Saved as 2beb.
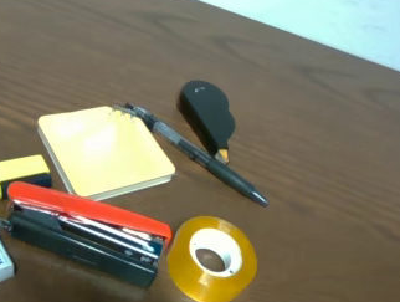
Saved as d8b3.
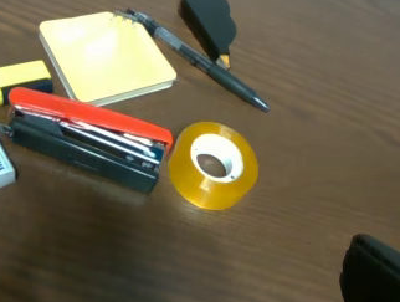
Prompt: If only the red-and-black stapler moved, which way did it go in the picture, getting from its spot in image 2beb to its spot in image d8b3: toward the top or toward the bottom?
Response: Toward the top

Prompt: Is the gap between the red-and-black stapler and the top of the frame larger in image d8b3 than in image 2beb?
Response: No

